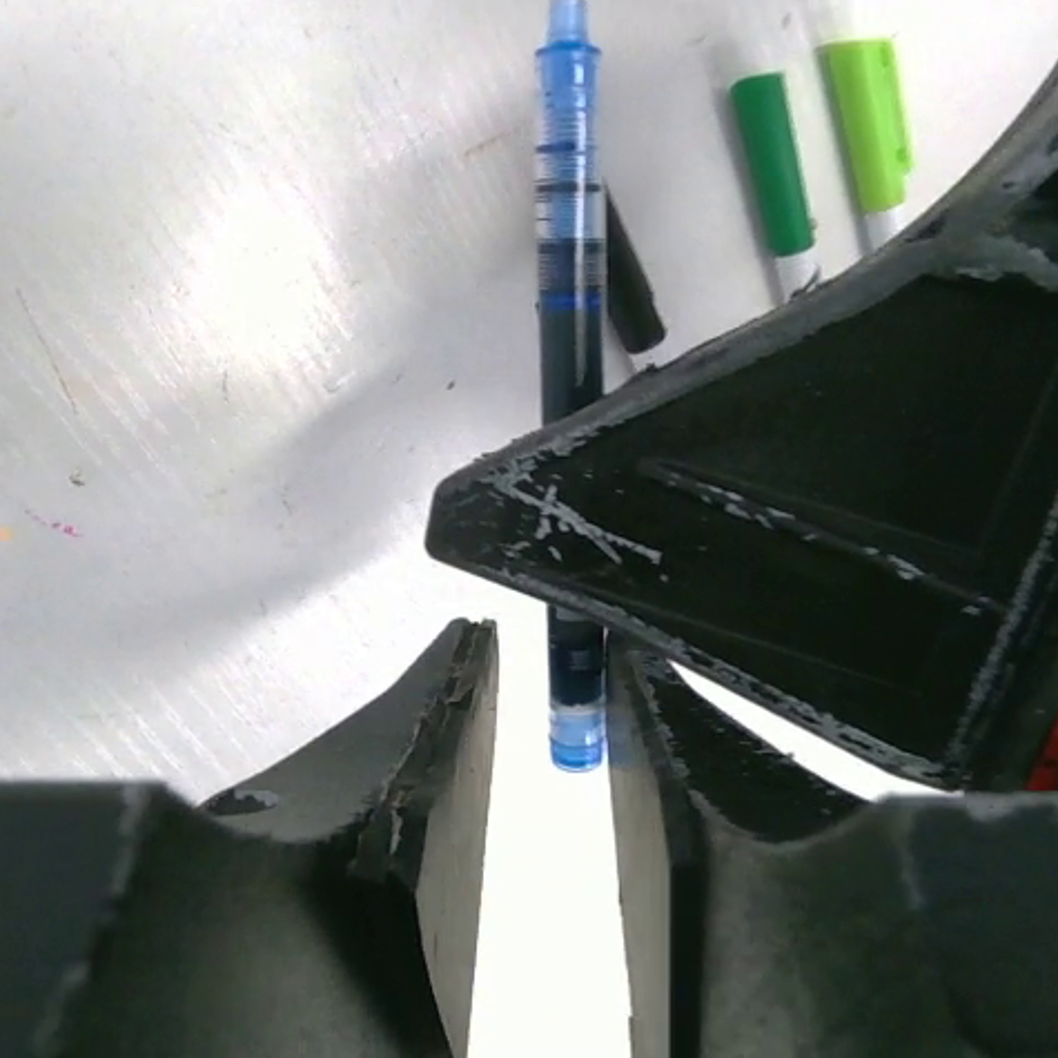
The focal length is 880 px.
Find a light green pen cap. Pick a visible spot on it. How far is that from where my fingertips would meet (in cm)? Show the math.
Where the fingertips would meet: pixel (549, 638), depth ~ 14.9 cm
Light green pen cap: pixel (863, 67), depth ~ 20.9 cm
Forward = object depth - fingertip depth = 20.9 - 14.9 = 6.0 cm
Right of the fingertips ~ 7.6 cm
Down from the fingertips ~ -13.0 cm
Total distance = sqrt(forward**2 + right**2 + down**2) = sqrt(6.0**2 + 7.6**2 + (-13.0)**2) = 16.2 cm
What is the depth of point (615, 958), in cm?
25.4
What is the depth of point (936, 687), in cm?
10.8
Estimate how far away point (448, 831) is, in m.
0.090
